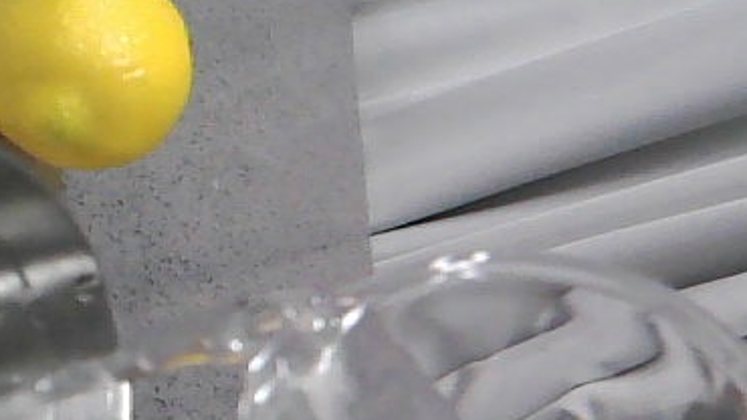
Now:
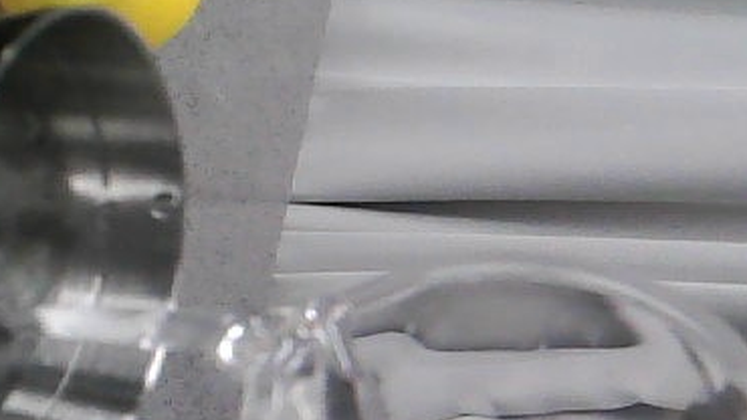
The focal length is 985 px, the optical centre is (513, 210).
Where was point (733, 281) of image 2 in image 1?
out of view
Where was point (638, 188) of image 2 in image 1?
[698, 115]
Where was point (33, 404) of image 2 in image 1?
out of view
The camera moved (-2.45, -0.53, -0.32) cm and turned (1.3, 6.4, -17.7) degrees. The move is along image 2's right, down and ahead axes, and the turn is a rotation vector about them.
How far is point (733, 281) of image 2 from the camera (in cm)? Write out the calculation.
In image 1: out of view, so can't triangulate
Estimated depth ≈ 61.2 cm
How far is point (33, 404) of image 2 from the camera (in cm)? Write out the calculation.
In image 1: out of view, so can't triangulate
Estimated depth ≈ 10.1 cm
